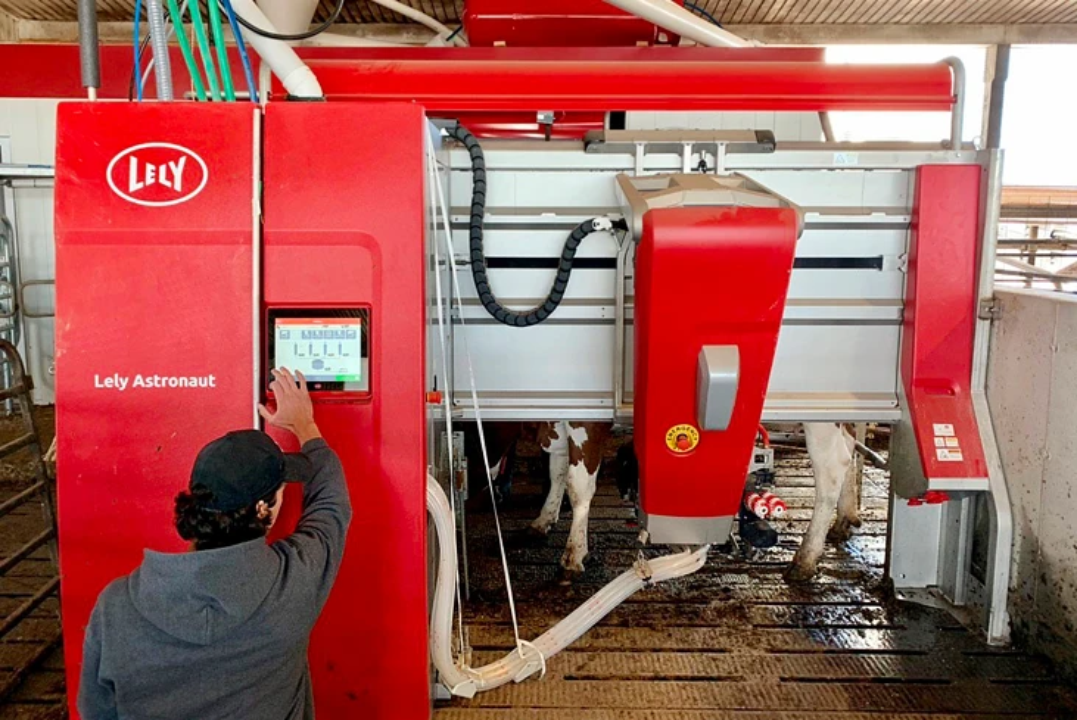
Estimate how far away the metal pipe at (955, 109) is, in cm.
249.8
